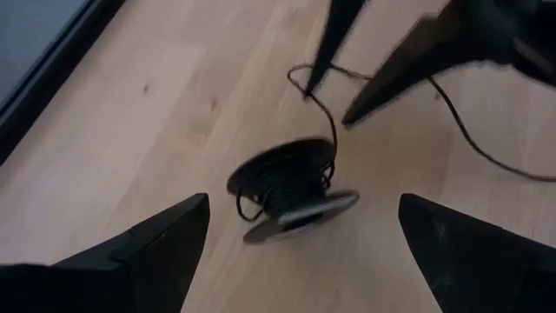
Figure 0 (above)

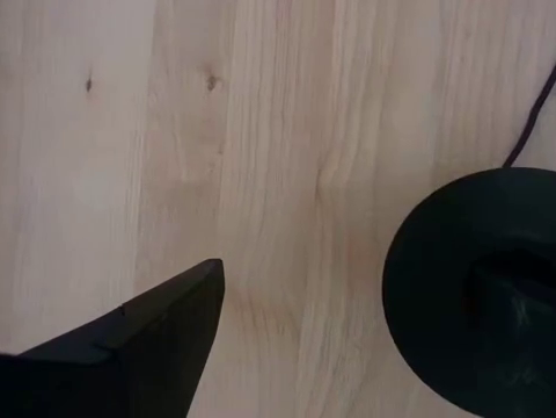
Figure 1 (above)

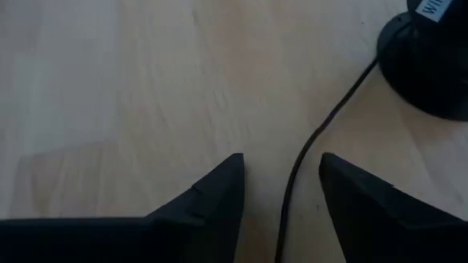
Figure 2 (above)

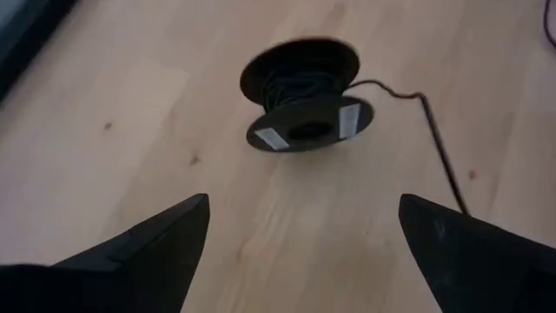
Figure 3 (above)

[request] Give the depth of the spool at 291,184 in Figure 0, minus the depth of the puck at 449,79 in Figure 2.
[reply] 5.1 cm
